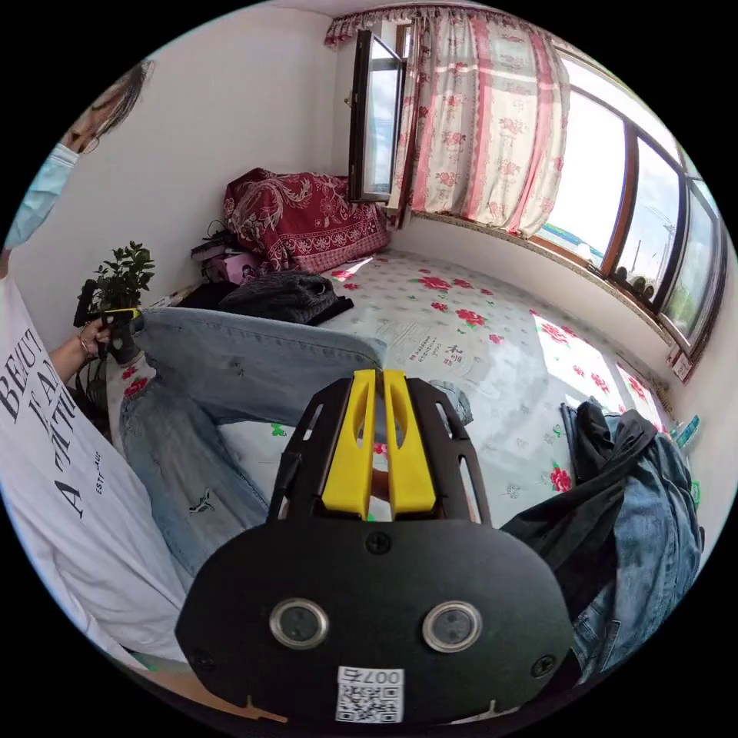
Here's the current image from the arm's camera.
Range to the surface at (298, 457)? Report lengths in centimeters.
7.2 cm
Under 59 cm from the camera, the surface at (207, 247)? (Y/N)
N
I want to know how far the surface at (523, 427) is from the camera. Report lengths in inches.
19.8 in
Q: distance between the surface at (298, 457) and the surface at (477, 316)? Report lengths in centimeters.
103.1 cm
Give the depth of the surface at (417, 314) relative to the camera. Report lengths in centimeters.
86.8 cm
